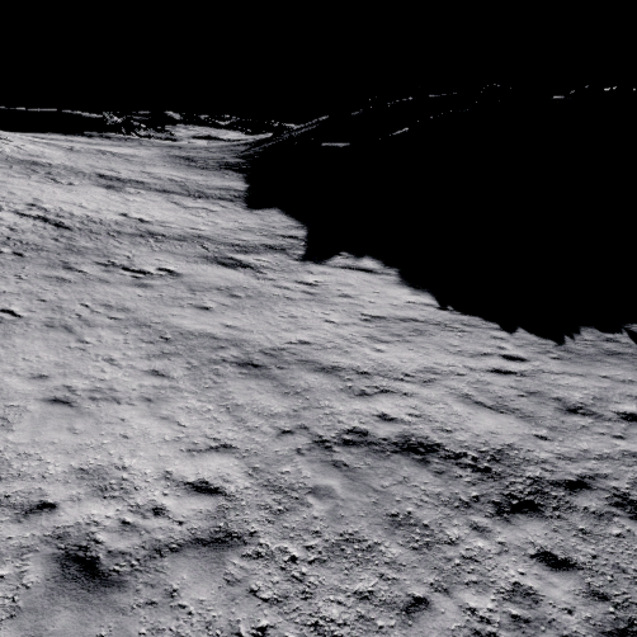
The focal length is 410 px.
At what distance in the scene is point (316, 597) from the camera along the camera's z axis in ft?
18.4

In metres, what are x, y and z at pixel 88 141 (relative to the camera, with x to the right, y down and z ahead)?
(-38.78, -30.06, 73.59)

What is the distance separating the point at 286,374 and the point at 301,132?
204 ft

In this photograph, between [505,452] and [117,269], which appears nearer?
[505,452]

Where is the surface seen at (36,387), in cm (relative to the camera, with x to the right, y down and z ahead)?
(-615, 154, 948)

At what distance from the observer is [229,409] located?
938cm

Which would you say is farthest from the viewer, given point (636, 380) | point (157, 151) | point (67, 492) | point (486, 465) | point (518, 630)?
point (157, 151)

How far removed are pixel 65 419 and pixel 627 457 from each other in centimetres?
1162

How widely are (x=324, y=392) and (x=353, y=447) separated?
2.04 metres

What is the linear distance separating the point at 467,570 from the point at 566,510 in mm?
2396

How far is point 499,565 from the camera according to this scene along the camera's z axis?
592 centimetres

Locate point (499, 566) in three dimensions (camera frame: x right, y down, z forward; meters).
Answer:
(2.77, 3.79, 5.90)

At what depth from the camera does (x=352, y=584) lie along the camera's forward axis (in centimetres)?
574

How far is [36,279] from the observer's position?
594 inches

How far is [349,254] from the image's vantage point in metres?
22.3

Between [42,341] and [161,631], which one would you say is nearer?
[161,631]

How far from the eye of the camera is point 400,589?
5645 mm

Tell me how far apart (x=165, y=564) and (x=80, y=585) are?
102 centimetres

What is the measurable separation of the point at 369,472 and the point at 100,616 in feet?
14.7

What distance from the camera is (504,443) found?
27.6 feet

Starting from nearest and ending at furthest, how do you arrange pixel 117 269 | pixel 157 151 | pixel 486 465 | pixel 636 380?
pixel 486 465
pixel 636 380
pixel 117 269
pixel 157 151

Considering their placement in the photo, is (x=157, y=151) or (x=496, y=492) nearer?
(x=496, y=492)

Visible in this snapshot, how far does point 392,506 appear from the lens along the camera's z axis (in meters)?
6.95
